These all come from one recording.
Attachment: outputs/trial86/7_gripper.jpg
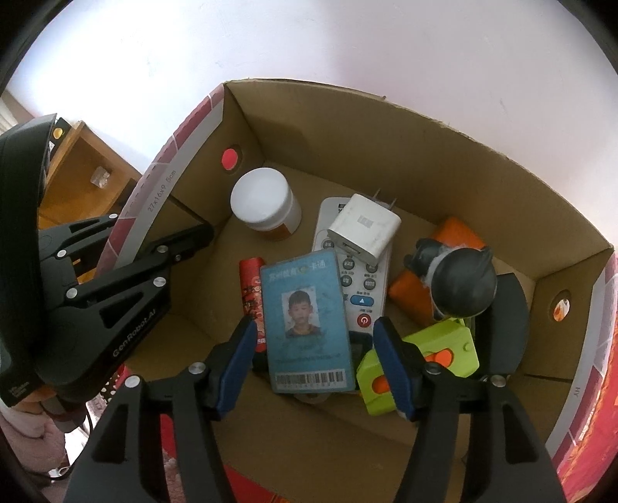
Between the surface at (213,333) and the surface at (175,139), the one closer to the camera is the surface at (175,139).
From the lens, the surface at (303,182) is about 0.211 metres away.
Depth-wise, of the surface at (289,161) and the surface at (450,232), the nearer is the surface at (450,232).
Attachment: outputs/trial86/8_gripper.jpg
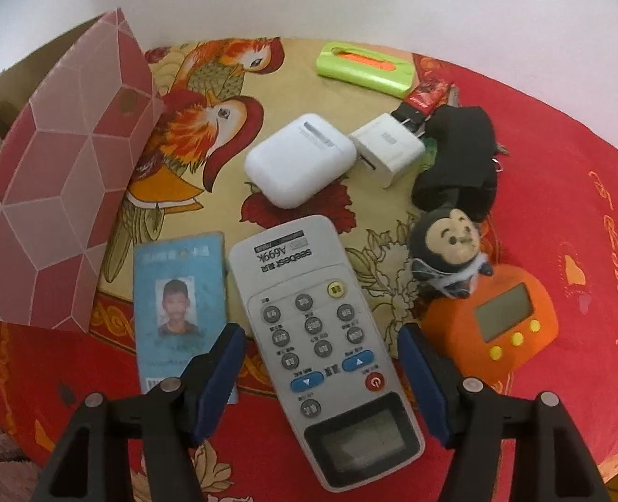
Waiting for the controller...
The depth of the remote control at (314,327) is 0.111 metres.
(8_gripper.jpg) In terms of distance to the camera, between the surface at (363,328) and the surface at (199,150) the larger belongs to the surface at (199,150).
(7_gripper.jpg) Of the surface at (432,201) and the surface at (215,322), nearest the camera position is the surface at (432,201).
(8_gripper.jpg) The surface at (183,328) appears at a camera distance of 0.119 metres.
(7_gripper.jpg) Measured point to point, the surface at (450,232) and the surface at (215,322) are 0.207 metres apart.
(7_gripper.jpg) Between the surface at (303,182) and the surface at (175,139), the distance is 0.120 metres.
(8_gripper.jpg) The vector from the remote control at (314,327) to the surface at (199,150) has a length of 0.116 metres.
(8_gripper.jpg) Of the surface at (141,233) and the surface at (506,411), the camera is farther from the surface at (141,233).
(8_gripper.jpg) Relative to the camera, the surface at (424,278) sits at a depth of 0.100 metres.
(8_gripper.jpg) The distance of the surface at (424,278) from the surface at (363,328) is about 0.032 metres.
